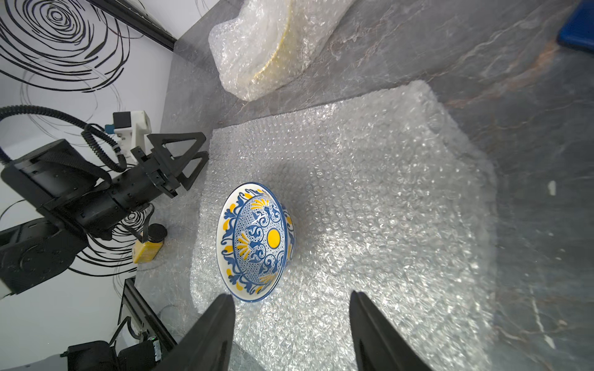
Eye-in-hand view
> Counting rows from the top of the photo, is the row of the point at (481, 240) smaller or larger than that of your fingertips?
smaller
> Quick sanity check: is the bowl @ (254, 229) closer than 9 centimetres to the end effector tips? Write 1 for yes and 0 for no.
0
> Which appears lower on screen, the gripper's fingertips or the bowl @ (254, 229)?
the gripper's fingertips
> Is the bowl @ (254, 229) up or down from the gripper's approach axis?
down
